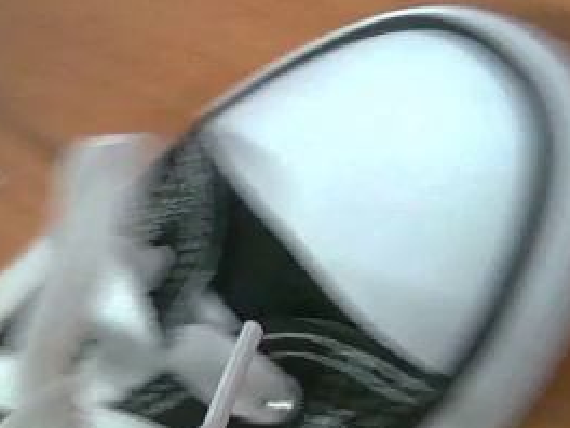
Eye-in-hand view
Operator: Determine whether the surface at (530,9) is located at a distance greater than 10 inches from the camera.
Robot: No
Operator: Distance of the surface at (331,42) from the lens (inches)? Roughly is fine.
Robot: 7 inches
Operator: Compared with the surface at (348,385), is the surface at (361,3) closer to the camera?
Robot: No
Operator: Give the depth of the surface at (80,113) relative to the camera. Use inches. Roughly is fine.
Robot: 9 inches
